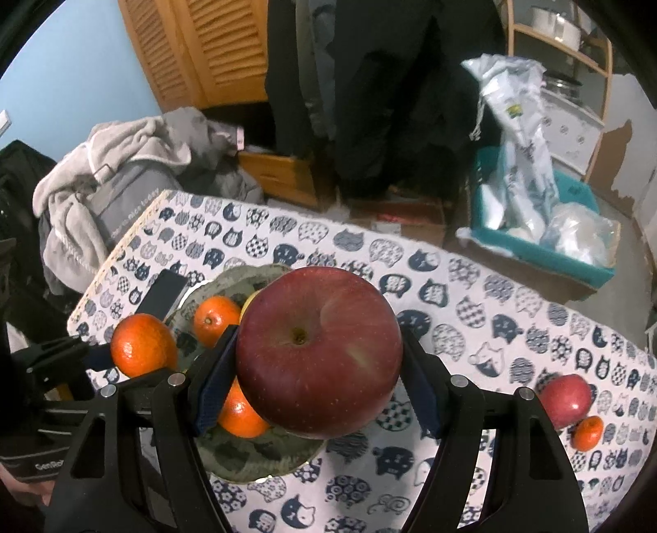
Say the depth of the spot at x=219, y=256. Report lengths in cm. It's about 38.1 centimeters away.
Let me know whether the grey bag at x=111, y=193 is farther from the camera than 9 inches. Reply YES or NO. YES.
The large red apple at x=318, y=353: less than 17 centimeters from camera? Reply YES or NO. YES.
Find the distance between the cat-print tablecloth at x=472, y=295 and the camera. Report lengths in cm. That's 25.3 centimeters.
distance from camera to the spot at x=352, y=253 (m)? Its depth is about 0.322 meters.
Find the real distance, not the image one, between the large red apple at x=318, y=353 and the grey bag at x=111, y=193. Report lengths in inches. Around 22.9 inches, point to point.
